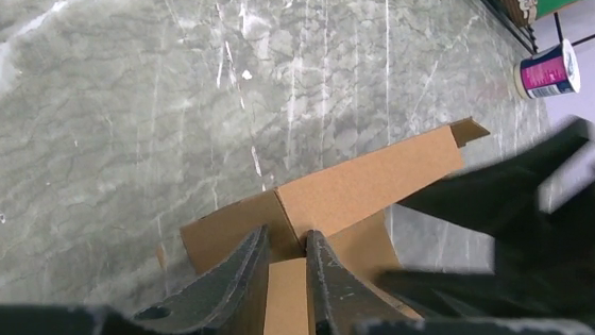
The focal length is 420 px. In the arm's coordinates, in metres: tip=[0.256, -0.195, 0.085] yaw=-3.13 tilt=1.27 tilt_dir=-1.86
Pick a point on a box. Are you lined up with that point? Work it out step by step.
Box: at (340, 201)
Going straight down, the gripper lands at: (286, 238)
Offset right in the picture: about 0.020 m
Offset up in the picture: about 0.016 m
Picture right, in the arm's axes = (cos(yaw), sin(yaw)) = (cos(-3.13), sin(-3.13)) = (-1.000, -0.012)
Picture up, in the arm's axes = (-sin(yaw), cos(yaw)) = (0.012, -1.000)
Move = offset right * picture right + offset up * picture up = 0.020 * (-1.000, -0.012) + 0.016 * (0.012, -1.000) = (-0.020, -0.016) m
New position = tip + move = (0.256, -0.195) + (-0.020, -0.016) = (0.236, -0.211) m
Length of the move = sqrt((-0.020)^2 + (-0.016)^2) = 0.026 m
Lined up (within 0.02 m)? 0.026 >= 0.02, so no
